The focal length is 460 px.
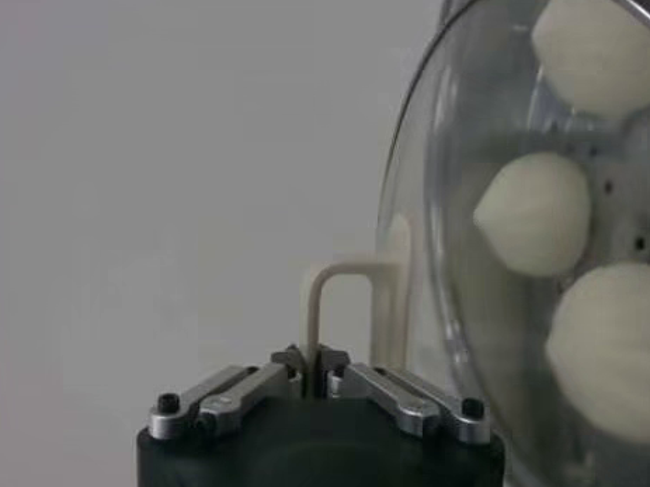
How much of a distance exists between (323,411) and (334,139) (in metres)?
0.375

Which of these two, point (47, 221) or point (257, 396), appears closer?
point (257, 396)

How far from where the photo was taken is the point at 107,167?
48.4cm

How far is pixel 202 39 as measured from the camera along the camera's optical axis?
1.556ft

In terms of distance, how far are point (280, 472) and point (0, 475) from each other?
570mm

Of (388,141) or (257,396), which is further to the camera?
(388,141)

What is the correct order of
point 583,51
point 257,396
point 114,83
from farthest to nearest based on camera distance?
point 114,83
point 583,51
point 257,396

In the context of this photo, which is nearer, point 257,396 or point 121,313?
point 257,396

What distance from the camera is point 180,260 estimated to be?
501 mm

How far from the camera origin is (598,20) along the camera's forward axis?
0.748 feet

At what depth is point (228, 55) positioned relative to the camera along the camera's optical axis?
18.85 inches

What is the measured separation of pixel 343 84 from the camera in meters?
0.492

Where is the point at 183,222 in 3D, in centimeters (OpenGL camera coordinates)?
(-15.6, 2.3, -49.7)

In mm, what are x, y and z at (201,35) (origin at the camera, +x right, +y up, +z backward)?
(-130, 218, -474)

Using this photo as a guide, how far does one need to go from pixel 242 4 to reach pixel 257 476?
472 mm

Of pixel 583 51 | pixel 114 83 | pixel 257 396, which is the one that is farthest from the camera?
pixel 114 83

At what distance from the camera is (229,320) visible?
51.2 cm

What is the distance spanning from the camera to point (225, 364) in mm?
516

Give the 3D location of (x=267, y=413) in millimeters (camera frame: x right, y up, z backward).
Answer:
(-21, -60, -163)

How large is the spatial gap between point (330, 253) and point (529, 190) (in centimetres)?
26.5

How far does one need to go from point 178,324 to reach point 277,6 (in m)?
0.359

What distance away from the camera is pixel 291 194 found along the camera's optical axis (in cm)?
50.2

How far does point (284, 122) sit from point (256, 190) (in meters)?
0.078
